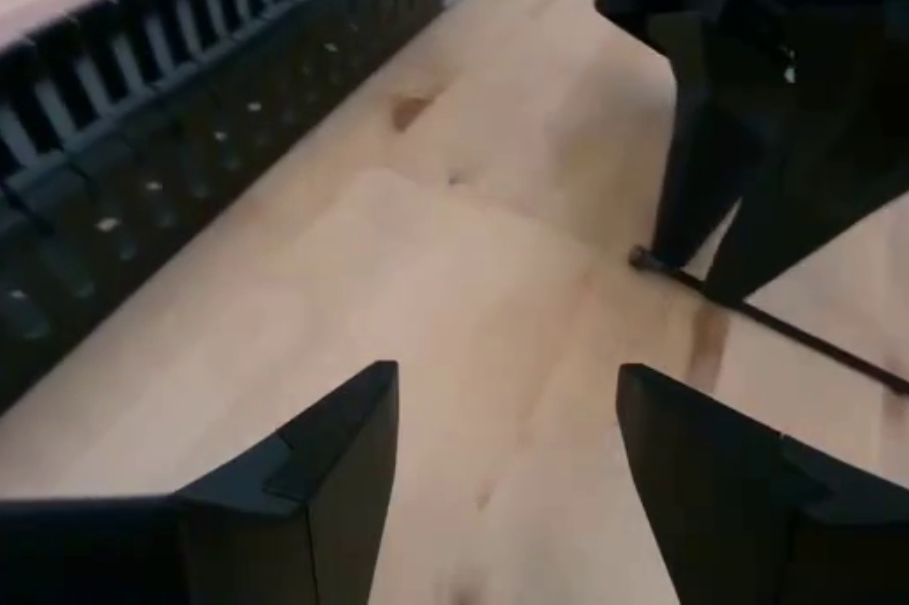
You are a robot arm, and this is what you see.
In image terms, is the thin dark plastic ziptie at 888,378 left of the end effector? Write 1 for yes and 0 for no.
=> 0
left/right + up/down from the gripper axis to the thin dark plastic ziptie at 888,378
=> 0.120 metres right / 0.029 metres down.
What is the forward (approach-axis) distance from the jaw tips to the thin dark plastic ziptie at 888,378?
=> 0.058 metres forward.
